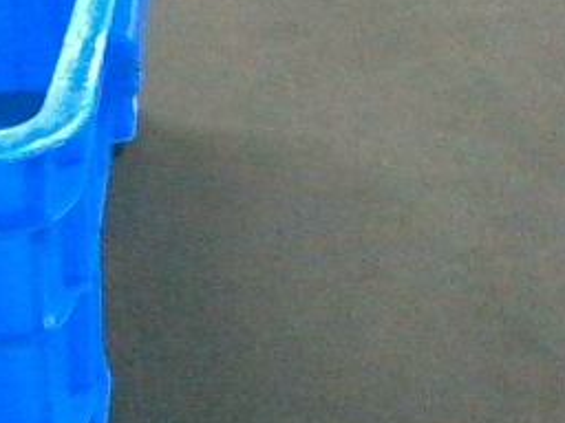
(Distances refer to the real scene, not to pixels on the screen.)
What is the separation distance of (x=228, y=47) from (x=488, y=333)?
1.154 ft

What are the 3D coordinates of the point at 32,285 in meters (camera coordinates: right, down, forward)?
(-0.078, 0.023, 0.271)

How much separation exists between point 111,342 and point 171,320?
3.2cm

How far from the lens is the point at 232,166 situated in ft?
1.82

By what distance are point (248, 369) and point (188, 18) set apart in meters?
0.42

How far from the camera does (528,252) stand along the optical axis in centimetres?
50.4

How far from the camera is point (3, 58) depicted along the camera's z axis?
21.73 inches

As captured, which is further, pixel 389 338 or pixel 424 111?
pixel 424 111

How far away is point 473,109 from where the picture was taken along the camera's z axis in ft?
2.11

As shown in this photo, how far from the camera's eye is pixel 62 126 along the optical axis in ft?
0.81

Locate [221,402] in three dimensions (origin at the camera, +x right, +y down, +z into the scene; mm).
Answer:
(-28, 83, 394)

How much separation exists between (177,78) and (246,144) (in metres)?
0.11

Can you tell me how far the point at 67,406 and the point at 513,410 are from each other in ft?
0.65

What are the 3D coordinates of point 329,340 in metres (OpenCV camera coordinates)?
(0.021, 0.061, 0.432)

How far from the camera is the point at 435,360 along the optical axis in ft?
1.40

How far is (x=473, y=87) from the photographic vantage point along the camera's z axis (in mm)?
675

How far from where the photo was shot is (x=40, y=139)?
0.24 metres

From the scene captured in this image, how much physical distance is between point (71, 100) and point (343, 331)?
0.22 m

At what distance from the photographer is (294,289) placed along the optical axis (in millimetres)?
460
